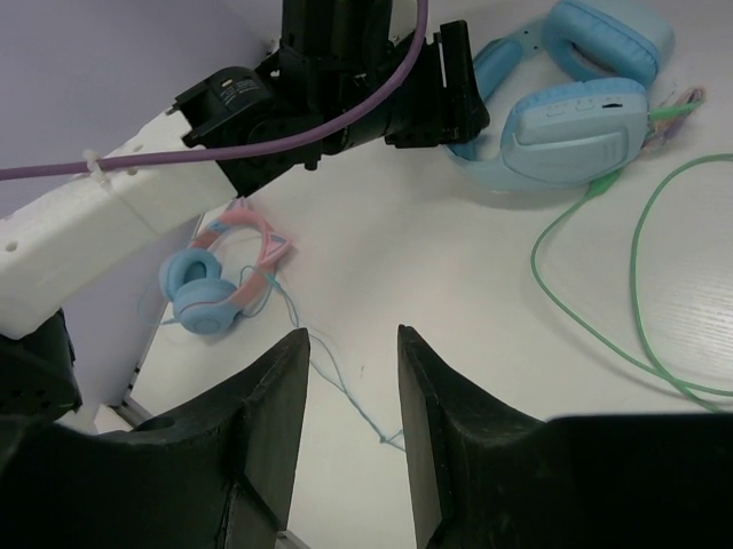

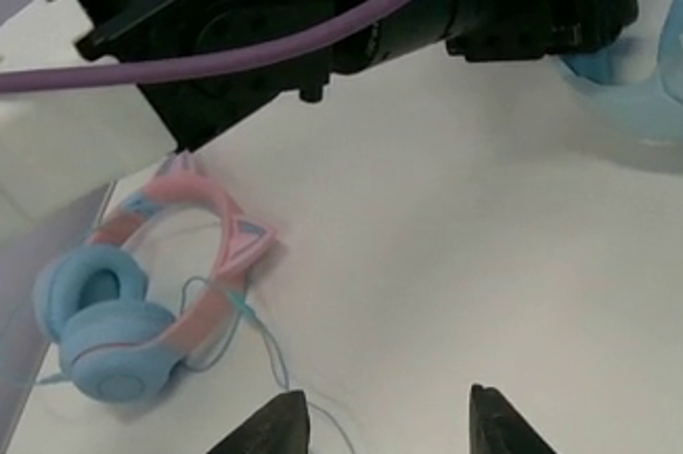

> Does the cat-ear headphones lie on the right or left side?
left
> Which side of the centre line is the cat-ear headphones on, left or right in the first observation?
left
